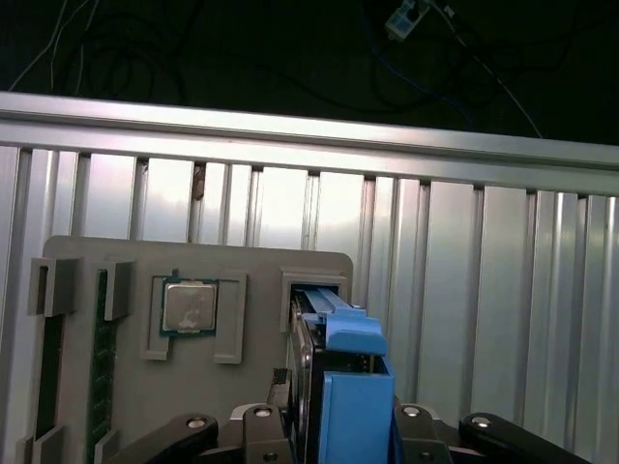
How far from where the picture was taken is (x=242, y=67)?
1.10 metres

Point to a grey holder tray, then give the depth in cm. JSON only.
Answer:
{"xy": [192, 388], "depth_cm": 25.3}

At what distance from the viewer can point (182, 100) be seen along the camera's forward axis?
3.592ft

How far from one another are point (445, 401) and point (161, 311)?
206mm

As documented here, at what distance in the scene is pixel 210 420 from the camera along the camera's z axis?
0.10 m

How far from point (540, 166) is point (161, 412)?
0.32 m

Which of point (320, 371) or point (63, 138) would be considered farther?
point (63, 138)

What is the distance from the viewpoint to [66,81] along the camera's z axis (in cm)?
108.9

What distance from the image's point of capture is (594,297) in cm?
27.7

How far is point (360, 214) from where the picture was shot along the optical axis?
27.2 cm

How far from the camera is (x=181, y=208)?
265 mm

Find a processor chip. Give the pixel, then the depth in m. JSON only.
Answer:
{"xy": [189, 306], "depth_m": 0.246}

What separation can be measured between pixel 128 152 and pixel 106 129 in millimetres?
22

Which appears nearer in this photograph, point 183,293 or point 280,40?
point 183,293

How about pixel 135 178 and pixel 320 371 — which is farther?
pixel 135 178

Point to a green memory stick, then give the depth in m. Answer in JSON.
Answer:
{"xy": [100, 388], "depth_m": 0.235}

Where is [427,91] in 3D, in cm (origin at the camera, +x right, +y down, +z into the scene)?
(34.9, -43.4, 113.2)

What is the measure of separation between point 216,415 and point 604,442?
0.910ft

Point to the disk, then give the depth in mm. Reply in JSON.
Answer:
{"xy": [343, 388], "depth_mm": 107}

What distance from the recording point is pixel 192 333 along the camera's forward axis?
0.817ft

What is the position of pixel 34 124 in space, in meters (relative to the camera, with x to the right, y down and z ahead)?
(-0.191, -0.079, 0.263)
